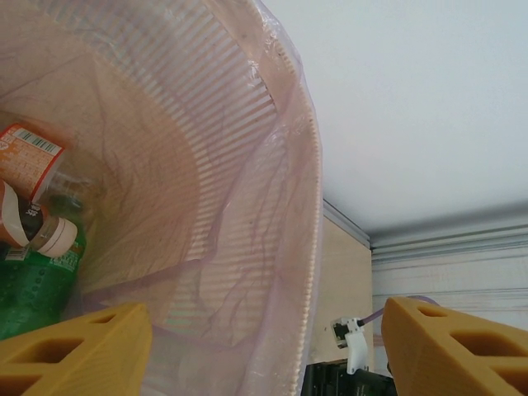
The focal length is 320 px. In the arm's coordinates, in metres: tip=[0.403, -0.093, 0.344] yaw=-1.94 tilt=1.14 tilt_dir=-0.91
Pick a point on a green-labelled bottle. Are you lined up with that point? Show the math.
Green-labelled bottle: at (37, 282)
Where the gripper would land, going straight down: (15, 329)
Offset right in the picture ~ 0.005 m
Offset up in the picture ~ 0.036 m
Picture right, in the arm's axes = (cos(yaw), sin(yaw)) = (cos(-1.94), sin(-1.94)) = (-0.361, -0.933)
Picture up, in the arm's axes = (-sin(yaw), cos(yaw)) = (0.933, -0.361)
Move = offset right * picture right + offset up * picture up = 0.005 * (-0.361, -0.933) + 0.036 * (0.933, -0.361) = (0.032, -0.018) m
Goal = tip + move = (0.403, -0.093) + (0.032, -0.018) = (0.435, -0.111) m
Length of the move = sqrt(0.032**2 + (-0.018)**2) = 0.037 m
Lined up (within 0.02 m)? 0.037 >= 0.02, so no
